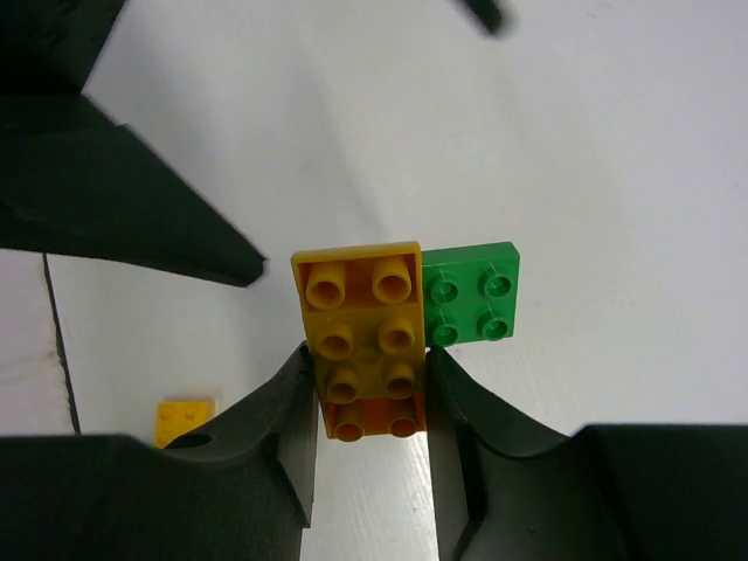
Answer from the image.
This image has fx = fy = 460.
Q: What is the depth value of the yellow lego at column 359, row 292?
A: approx. 119 millimetres
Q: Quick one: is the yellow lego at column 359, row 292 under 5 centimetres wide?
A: yes
